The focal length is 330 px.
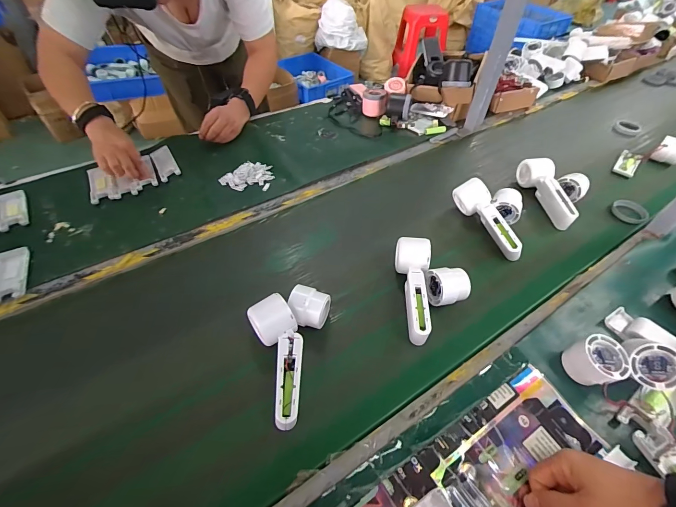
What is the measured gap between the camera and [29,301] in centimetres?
55.3

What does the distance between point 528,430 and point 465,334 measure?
0.442ft

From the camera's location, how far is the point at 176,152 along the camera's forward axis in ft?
2.35

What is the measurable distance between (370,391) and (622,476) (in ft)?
0.84

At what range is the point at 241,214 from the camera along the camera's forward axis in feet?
2.02

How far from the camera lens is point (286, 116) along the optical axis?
2.814 feet

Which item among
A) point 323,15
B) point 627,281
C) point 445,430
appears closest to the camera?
point 445,430

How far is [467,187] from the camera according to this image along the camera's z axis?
1.983 ft

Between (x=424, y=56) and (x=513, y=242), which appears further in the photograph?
(x=424, y=56)

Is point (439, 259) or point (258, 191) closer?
point (439, 259)

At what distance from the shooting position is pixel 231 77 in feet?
3.86

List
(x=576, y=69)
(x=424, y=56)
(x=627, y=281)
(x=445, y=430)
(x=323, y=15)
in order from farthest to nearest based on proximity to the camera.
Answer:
(x=323, y=15) > (x=576, y=69) > (x=424, y=56) > (x=627, y=281) > (x=445, y=430)

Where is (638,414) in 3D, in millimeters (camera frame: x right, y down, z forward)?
(359, 191, 395)

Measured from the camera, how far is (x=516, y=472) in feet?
1.18

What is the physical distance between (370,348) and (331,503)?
0.18 metres

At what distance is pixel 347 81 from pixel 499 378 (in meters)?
2.31

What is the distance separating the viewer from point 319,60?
2.37 meters

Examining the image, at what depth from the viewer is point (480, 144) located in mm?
800

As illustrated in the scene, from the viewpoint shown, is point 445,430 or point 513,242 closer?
point 445,430

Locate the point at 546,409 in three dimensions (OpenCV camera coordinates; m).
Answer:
(0.253, 0.189, 0.401)

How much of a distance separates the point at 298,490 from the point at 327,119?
0.77m

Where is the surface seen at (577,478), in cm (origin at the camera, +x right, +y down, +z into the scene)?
(22.7, 21.3, 31.4)

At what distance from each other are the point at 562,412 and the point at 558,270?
0.24 metres
